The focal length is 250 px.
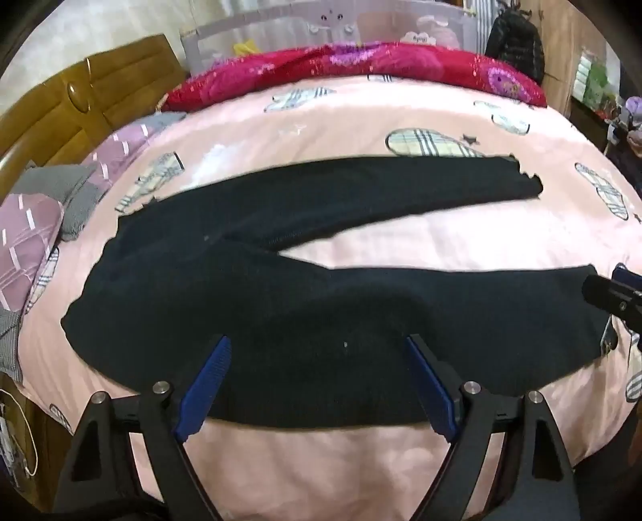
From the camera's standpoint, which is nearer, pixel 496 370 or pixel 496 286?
pixel 496 370

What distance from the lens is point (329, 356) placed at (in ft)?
0.626

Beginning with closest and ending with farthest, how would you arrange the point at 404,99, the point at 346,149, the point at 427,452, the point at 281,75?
the point at 427,452, the point at 346,149, the point at 404,99, the point at 281,75

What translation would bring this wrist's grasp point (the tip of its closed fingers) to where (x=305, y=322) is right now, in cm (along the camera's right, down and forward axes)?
(-0.9, 1.1, 7.8)

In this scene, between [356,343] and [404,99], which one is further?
[404,99]

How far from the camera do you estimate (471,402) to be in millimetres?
61

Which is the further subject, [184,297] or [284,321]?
[184,297]

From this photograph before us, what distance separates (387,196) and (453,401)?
0.265 metres

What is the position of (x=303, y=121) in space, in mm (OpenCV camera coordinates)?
(-31, -329, 485)

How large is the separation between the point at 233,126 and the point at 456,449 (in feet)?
2.295

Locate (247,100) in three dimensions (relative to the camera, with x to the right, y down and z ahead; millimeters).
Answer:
(-236, -575, 680)

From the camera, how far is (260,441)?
0.168 m

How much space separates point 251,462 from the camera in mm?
157

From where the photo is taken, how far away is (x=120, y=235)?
0.354 metres

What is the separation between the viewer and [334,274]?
23.9 cm

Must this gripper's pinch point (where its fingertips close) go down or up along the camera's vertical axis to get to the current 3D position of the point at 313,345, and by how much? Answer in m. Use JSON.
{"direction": "down", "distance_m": 0.029}

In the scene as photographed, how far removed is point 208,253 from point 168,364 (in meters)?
0.136

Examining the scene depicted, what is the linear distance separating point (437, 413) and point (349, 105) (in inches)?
25.04

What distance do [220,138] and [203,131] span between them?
0.135m

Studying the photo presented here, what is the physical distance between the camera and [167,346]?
0.217 meters

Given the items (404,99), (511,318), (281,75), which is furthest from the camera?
(281,75)

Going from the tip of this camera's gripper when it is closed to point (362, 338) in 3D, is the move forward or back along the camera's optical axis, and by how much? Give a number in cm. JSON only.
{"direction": "forward", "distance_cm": 6.5}

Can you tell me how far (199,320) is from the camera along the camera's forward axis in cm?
22.8

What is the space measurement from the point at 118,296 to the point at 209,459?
0.820ft

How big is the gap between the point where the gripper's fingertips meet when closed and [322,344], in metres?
0.072

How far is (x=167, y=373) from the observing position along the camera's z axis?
0.202 meters

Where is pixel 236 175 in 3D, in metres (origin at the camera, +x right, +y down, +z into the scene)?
(-0.140, -0.161, 0.391)
